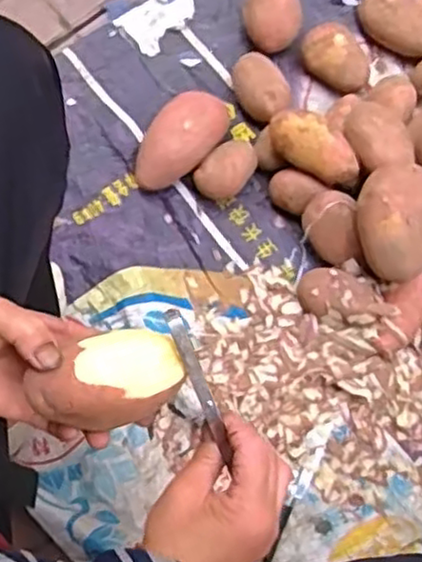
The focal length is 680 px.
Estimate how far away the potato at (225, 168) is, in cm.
84.8
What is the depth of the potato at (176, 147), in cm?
85.0
